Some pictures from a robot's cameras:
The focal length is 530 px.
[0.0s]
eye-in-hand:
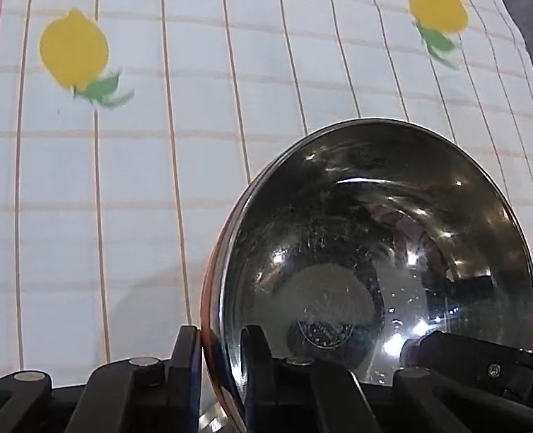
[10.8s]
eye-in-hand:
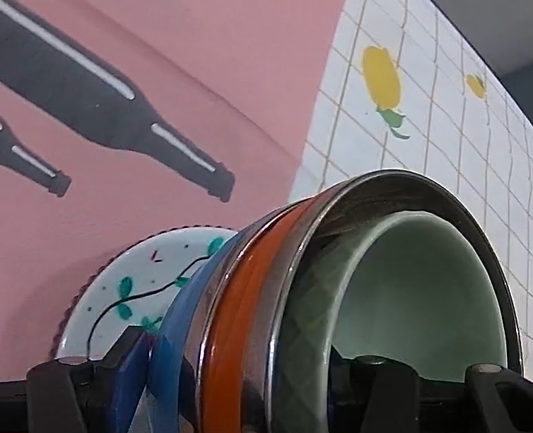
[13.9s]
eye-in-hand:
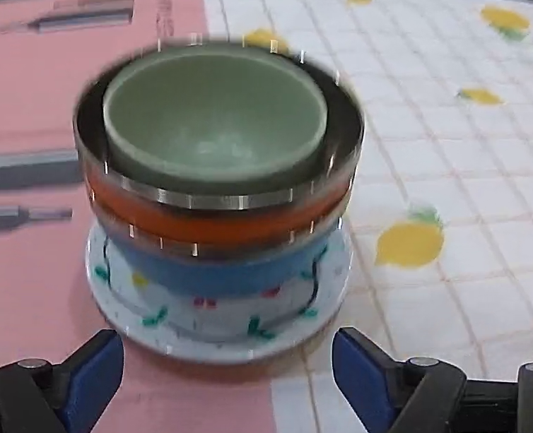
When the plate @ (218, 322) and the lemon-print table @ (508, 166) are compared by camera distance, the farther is the lemon-print table.
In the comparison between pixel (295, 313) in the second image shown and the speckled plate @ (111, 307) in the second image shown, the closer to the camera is pixel (295, 313) in the second image shown.
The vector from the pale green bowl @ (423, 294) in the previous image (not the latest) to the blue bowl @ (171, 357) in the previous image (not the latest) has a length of 9cm.
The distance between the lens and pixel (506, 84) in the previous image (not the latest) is 163cm.
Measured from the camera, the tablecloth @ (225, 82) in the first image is 37cm away.
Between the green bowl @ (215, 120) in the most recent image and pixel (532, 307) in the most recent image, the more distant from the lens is pixel (532, 307) in the most recent image.
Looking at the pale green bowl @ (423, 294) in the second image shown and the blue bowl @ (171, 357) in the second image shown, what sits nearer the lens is the blue bowl.
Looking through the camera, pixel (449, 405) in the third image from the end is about 9cm away.
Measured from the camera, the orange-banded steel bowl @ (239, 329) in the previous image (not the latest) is 11cm away.
